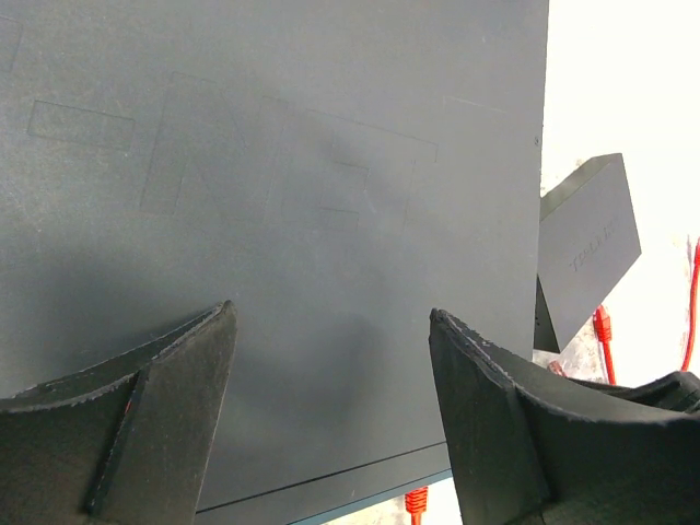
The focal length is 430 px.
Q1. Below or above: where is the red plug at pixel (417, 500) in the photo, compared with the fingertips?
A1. below

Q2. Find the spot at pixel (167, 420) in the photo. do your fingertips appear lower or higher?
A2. higher

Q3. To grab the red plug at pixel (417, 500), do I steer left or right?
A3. right

